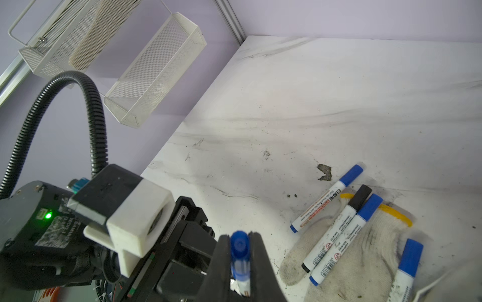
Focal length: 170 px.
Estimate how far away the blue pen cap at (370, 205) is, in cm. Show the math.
True span ≈ 3.4 cm
Opposite edges: (362, 217), (378, 196)
Span in pixels = √((378 − 362)² + (217 − 196)²) = 26 px
Distance from the camera = focal length × true span ÷ span in pixels = 170 × 3.4 ÷ 26 = 22.2 cm
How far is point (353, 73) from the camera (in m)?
0.338
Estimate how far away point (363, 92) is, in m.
0.310
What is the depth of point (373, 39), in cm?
34.5
